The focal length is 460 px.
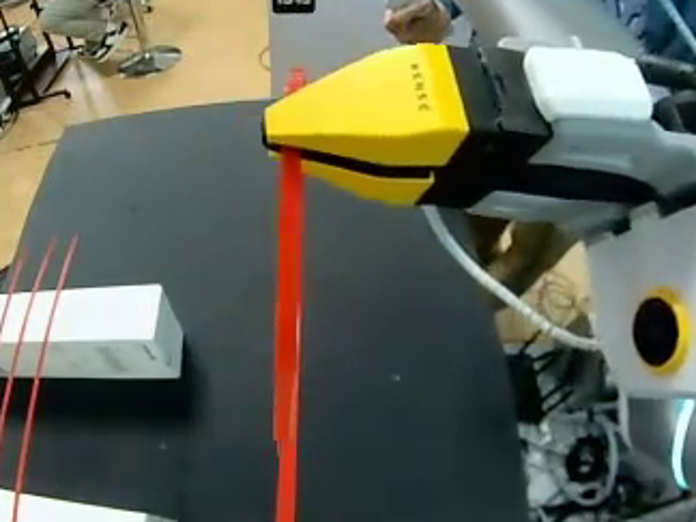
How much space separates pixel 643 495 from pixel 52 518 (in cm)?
137.9

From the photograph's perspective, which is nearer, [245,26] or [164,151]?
[164,151]

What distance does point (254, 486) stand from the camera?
424 millimetres

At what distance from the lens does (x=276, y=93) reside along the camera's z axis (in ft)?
6.079

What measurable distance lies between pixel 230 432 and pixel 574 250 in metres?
1.644

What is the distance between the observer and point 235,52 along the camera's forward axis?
2369mm

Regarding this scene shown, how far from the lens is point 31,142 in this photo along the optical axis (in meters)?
1.885

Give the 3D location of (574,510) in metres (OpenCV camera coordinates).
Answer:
(0.643, 0.628, 0.989)

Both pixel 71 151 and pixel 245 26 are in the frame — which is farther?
pixel 245 26

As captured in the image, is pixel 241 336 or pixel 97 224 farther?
pixel 97 224

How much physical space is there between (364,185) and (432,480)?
41.8 centimetres

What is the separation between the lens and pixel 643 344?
129mm

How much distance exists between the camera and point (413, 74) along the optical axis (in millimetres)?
103

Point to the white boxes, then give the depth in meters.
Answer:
(67, 329), 0.391 meters

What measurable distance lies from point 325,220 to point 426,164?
1.730 feet

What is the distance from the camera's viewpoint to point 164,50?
2.311 metres

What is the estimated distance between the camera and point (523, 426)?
114.7 centimetres

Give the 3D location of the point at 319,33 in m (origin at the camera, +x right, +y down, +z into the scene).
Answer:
(-0.084, -0.902, 1.628)

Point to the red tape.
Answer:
(291, 357)
